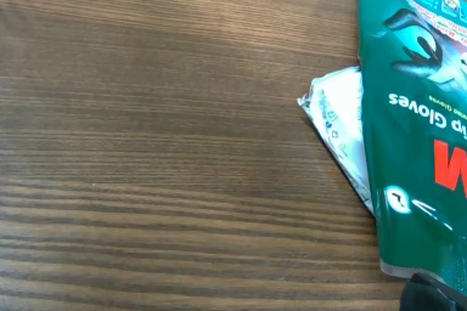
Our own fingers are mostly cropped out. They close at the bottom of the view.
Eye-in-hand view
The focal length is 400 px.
1. The green pouch is on the left or the right of the end effector?
Right.
2. How much more must the gripper move forward for its fingers to be level with the green pouch, in inches?
3.7 inches.
